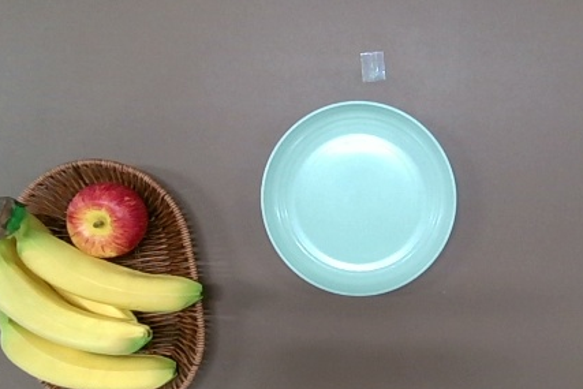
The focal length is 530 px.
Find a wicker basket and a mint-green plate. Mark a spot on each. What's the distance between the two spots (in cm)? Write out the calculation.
Wicker basket: at (165, 251), depth ≈ 57.1 cm
Mint-green plate: at (357, 183), depth ≈ 55.5 cm
Gap across the image ≈ 21.8 cm
Depth gap = 57.1 − 55.5 = 1.6 cm
Straight-line distance = √(gap across the image² + depth gap²) = √(21.8² + 1.6²) = 21.9 cm
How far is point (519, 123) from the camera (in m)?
0.54
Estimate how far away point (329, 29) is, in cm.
54.9
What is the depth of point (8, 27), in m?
0.57
